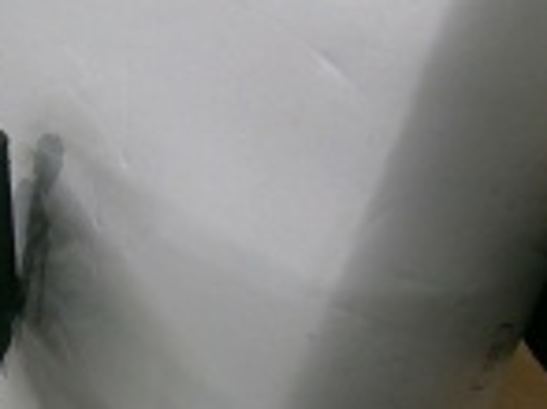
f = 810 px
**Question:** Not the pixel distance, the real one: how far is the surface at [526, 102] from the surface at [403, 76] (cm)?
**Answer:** 1.0 cm

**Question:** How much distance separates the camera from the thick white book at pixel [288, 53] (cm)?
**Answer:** 7.5 cm

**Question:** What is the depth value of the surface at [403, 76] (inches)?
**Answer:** 2.6 in

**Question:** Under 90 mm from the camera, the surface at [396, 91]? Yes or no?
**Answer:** Yes

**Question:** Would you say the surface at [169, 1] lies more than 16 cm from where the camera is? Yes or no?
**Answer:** No

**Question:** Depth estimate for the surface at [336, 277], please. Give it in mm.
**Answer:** 70 mm

